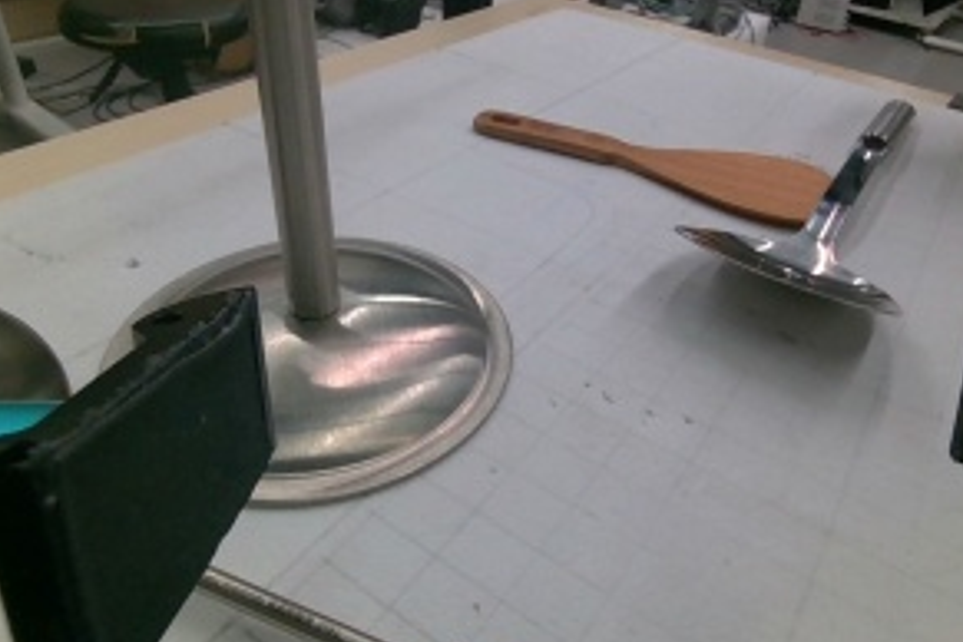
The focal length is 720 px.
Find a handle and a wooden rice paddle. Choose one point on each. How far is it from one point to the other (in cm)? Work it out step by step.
Handle: pixel (511, 127), depth ≈ 44.0 cm
Wooden rice paddle: pixel (766, 186), depth ≈ 40.9 cm
Offset in the image plane ≈ 15.2 cm
Depth offset = 44.0 - 40.9 = 3.1 cm
Distance = √(offset in the image plane² + depth offset²) = √(15.2² + 3.1²) = 15.5 cm
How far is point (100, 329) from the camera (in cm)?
27.3
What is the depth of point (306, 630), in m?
0.184
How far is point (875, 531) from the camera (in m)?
0.229
